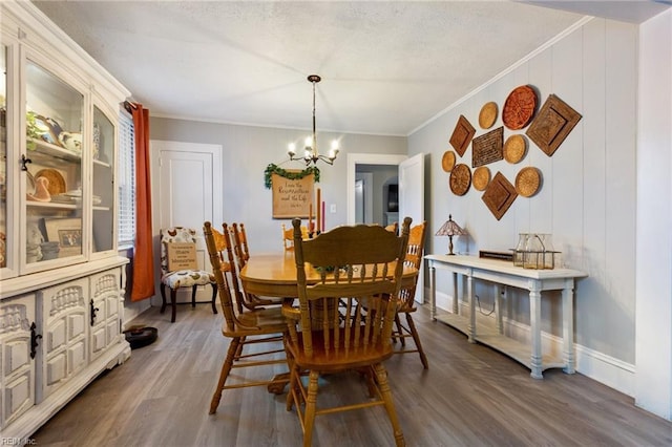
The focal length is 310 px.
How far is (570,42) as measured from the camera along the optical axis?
2.16m

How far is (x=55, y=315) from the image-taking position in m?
1.62

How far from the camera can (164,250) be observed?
12.0 feet

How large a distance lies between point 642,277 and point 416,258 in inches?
48.2

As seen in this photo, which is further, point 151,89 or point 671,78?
point 151,89

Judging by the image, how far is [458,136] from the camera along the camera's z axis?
11.3 ft

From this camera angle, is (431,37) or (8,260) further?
(431,37)

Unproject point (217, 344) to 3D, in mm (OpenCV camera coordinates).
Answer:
(-1017, 1044, 2633)

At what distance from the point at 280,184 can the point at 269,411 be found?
305 centimetres

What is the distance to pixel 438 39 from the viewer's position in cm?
221

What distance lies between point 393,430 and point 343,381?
0.60m

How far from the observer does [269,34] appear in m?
2.15

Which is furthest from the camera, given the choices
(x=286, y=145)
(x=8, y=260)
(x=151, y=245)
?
(x=286, y=145)

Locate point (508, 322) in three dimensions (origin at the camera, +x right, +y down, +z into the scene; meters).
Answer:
(1.53, 0.88, 2.71)

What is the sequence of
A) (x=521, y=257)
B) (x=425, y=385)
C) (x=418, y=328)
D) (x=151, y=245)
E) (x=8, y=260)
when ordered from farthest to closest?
(x=151, y=245)
(x=418, y=328)
(x=521, y=257)
(x=425, y=385)
(x=8, y=260)

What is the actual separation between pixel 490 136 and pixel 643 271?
1.66 meters

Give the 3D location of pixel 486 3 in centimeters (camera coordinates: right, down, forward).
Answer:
(91, -133, 185)

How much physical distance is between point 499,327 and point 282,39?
117 inches

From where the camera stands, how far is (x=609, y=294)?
1956 mm

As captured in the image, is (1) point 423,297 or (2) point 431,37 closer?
(2) point 431,37

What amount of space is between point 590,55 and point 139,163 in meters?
4.19

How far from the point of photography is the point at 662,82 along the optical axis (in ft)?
5.27

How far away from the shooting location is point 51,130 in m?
1.77
